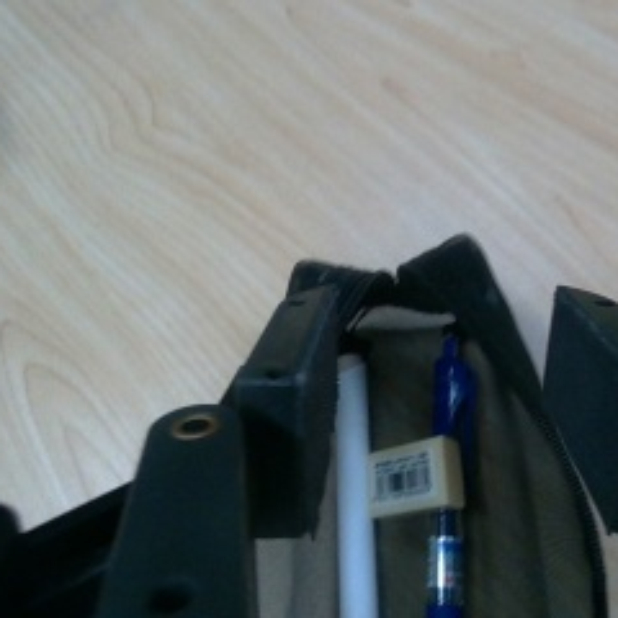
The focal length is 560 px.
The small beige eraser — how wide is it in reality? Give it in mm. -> 22
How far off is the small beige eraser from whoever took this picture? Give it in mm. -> 191
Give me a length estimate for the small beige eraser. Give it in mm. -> 32
